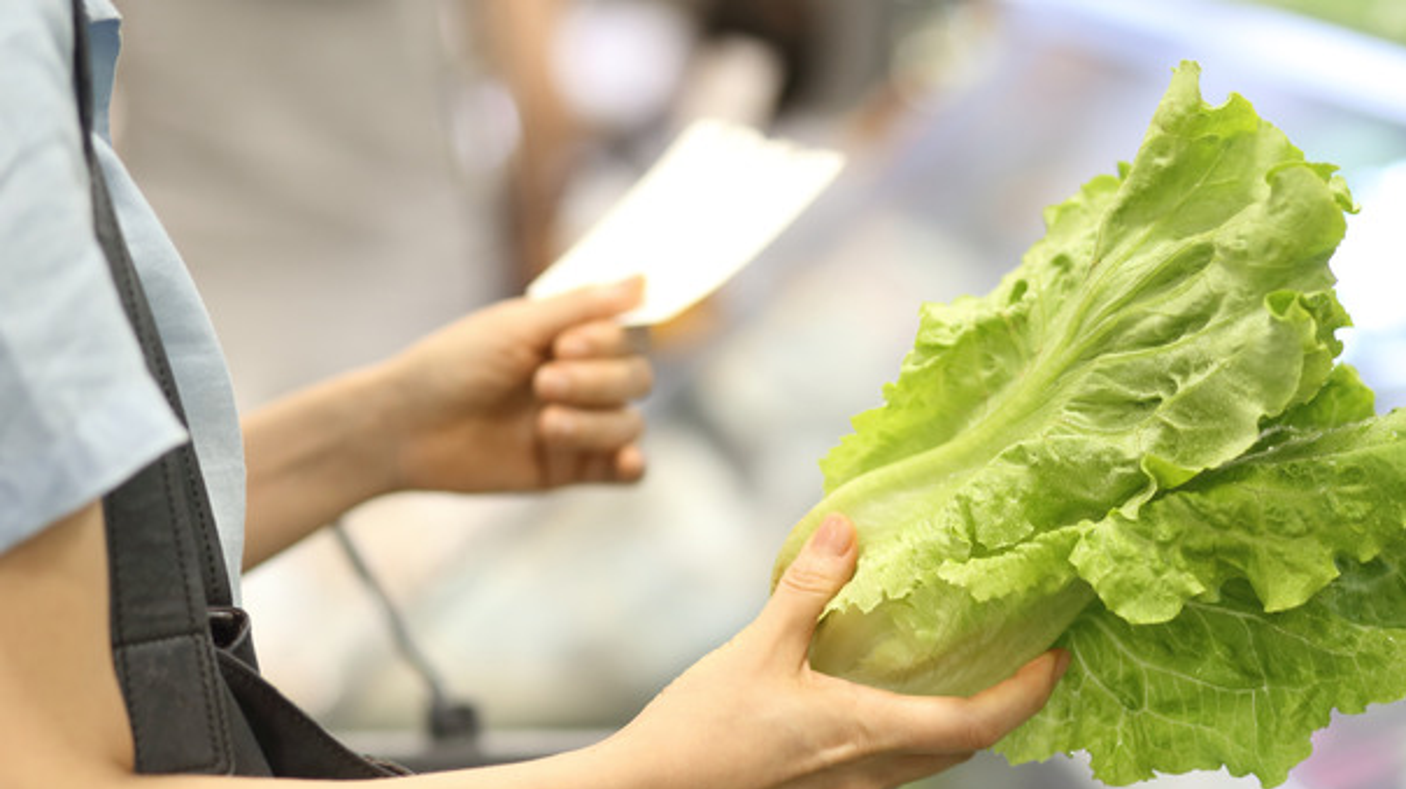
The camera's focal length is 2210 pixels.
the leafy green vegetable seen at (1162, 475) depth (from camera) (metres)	0.747
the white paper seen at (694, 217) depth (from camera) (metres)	1.003
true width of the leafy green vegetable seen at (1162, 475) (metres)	0.204
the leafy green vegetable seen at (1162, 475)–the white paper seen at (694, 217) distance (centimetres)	33.8
